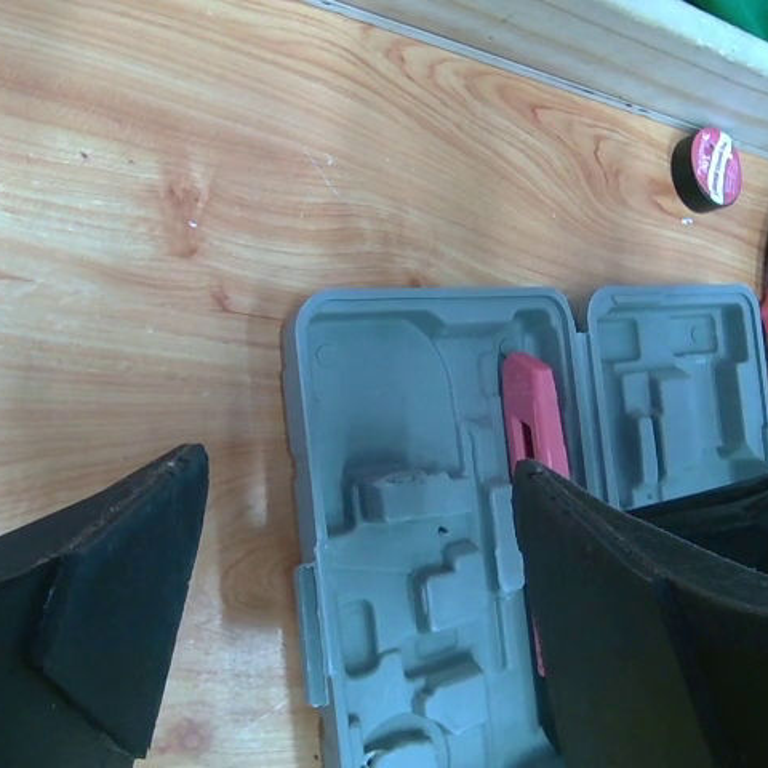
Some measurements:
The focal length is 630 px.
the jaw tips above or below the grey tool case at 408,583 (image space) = above
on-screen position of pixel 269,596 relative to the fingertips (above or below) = below
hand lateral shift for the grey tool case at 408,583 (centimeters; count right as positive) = 1.8
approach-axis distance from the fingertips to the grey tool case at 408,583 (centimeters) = 1.0
